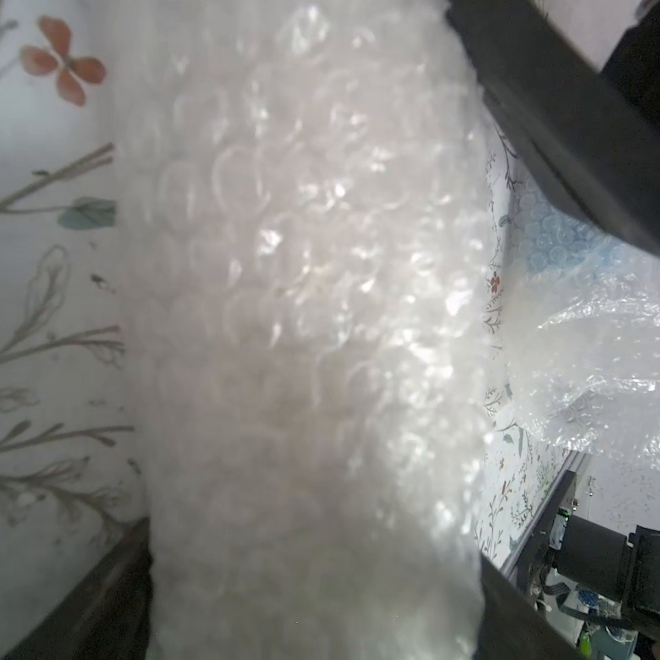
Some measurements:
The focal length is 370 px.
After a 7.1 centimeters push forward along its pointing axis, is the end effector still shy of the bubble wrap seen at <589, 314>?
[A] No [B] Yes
[B] Yes
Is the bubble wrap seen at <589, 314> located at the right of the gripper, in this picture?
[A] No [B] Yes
[B] Yes
